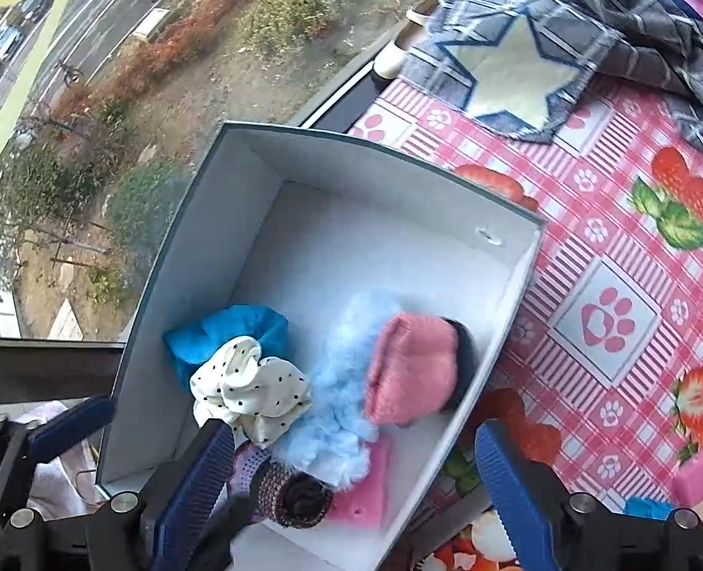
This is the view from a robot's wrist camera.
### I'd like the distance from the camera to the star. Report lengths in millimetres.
252mm

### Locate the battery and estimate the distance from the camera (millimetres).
I can't see the battery here.

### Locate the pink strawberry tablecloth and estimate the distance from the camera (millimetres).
column 664, row 268, 223mm

